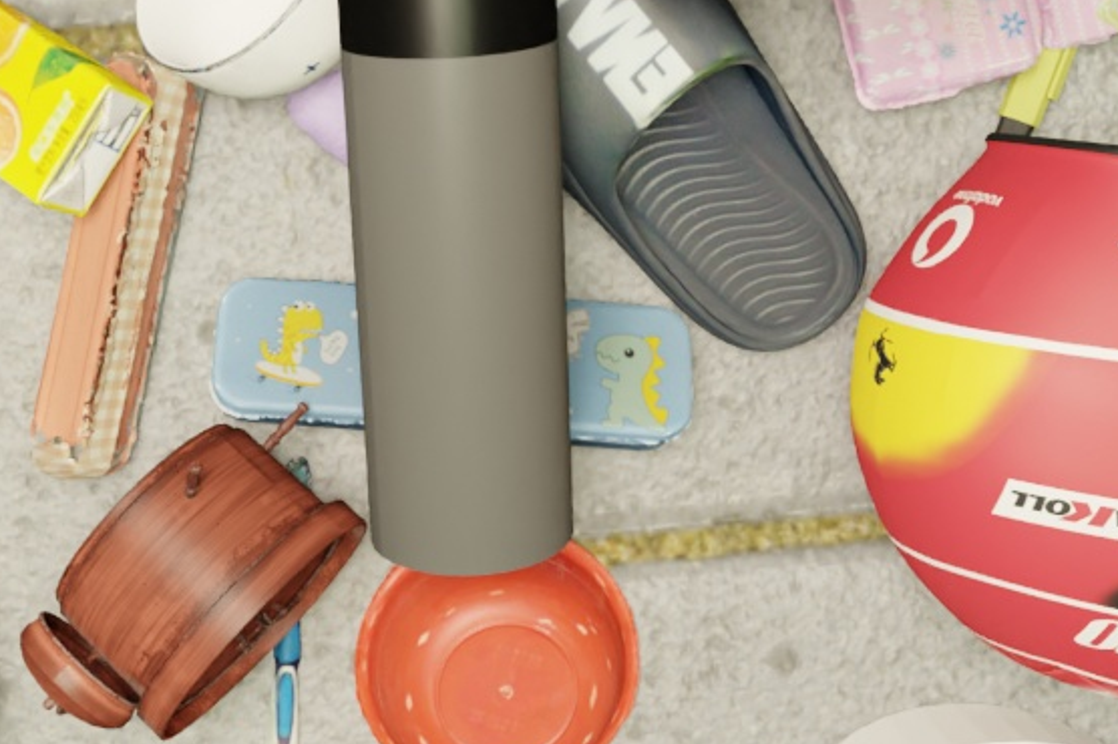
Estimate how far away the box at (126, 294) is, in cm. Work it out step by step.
Opposite edges: (156, 65), (69, 479)
Real span ≈ 18.2 cm
Apparent span = √((156 − 69)² + (479 − 65)²) = 423 px
Focal length ≈ 1850 px
Distance from the camera = focal length × real span / apparent span = 1850 × 18.2 / 423 = 79.6 cm
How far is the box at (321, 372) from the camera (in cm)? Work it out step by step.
Opposite edges: (214, 344), (694, 381)
Real span ≈ 20.7 cm
Apparent span = √((694 − 214)² + (381 − 344)²) = 481 px
Distance from the camera = focal length × real span / apparent span = 1850 × 20.7 / 481 = 79.6 cm
